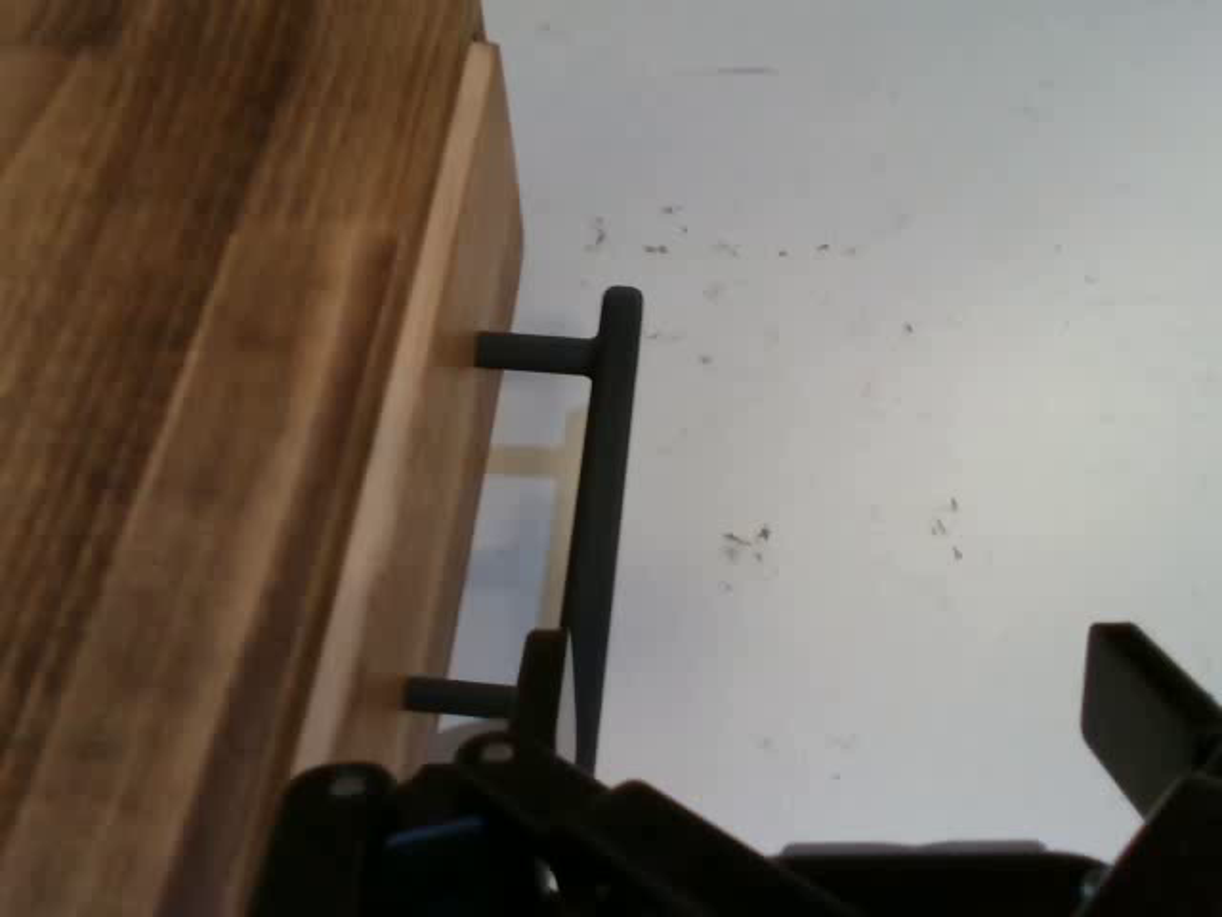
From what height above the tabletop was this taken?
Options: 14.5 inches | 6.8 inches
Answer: 14.5 inches
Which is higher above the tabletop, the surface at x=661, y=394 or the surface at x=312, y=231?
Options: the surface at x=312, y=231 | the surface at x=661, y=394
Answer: the surface at x=312, y=231
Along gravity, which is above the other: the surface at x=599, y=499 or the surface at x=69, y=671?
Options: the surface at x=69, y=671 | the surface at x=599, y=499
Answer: the surface at x=69, y=671
